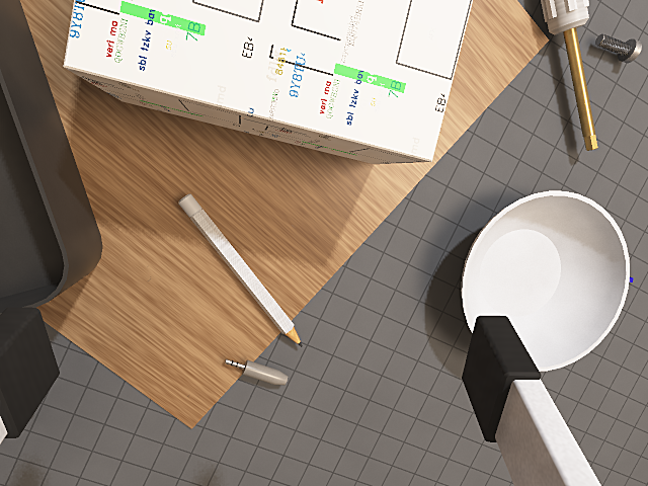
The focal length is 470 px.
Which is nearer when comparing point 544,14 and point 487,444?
point 544,14

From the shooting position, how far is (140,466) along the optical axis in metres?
0.321

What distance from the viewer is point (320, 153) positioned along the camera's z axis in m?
0.308

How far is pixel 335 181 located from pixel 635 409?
0.315 m

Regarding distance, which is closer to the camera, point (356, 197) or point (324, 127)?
point (324, 127)

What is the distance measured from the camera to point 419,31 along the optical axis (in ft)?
0.687

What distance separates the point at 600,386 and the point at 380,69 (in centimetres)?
32.3

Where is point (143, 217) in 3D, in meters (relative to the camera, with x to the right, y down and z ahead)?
(-0.113, -0.016, 0.295)

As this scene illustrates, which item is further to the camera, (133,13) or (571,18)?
(571,18)

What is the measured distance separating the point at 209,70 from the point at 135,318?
0.177 metres

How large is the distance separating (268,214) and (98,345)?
0.453 ft

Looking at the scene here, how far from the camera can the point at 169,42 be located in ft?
0.631

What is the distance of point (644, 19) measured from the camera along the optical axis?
336 millimetres

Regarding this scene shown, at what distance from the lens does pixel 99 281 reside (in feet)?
0.971

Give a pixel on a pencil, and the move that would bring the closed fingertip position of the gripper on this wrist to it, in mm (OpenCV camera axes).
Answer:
[238,266], offset (-40, -9, 189)

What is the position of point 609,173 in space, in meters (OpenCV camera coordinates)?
(0.212, -0.052, 0.350)

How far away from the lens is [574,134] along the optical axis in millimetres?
340

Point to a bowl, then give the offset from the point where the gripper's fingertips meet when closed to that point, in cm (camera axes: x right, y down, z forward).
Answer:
(549, 274), offset (18.2, -0.1, 23.8)

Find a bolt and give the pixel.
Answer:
(621, 48)

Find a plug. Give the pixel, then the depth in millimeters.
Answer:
(259, 372), 313 millimeters

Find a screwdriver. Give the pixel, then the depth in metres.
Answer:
(566,23), 0.304 metres

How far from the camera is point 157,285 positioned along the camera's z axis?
303 mm
